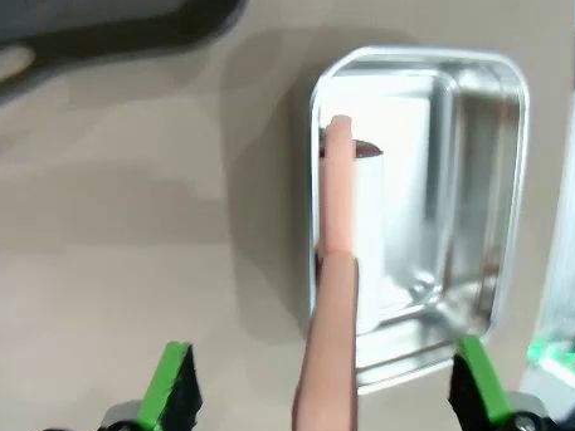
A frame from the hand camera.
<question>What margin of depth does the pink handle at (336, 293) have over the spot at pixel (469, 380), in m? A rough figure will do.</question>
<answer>0.05 m</answer>
